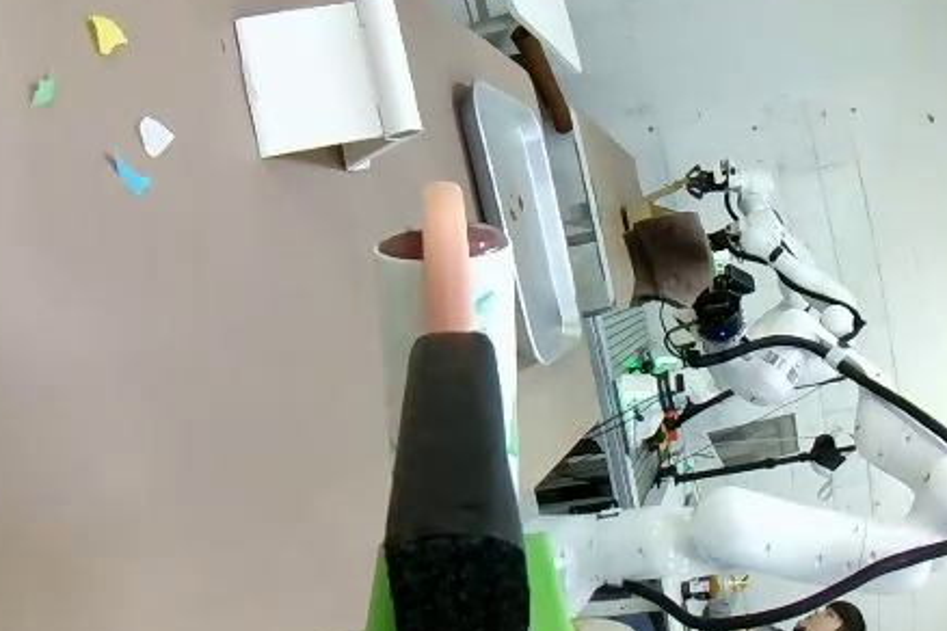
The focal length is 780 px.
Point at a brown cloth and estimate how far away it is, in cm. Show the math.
Position in the image: (671, 251)
Opposite edges: (632, 264), (709, 256)
Size in pixels = √((709 − 632)² + (264 − 256)²) = 77 px
Physical size ≈ 11.4 cm
Distance = focal length × physical size / size in pixels = 780 × 11.4 / 77 = 115.5 cm
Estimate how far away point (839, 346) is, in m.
1.25
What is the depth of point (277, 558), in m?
0.45
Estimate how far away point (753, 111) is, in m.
3.76
